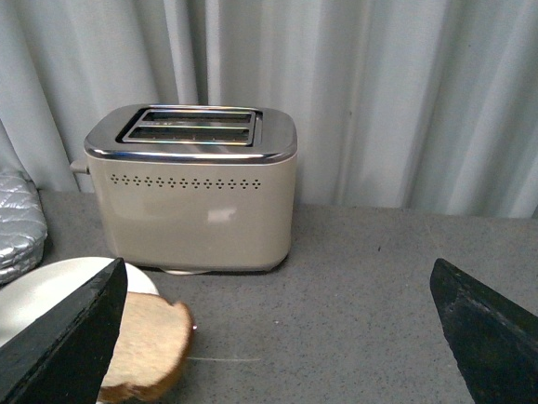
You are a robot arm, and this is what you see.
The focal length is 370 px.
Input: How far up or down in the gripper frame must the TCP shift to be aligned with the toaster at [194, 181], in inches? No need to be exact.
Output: down 5 inches
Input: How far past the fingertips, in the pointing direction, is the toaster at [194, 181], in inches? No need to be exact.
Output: 11 inches
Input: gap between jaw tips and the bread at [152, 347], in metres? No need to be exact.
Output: 0.26 metres
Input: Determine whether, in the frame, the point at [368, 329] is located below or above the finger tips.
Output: below
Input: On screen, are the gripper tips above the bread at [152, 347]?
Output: yes
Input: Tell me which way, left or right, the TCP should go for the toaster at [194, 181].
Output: left
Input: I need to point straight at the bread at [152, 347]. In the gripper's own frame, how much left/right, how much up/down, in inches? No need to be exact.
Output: left 3 inches / down 8 inches
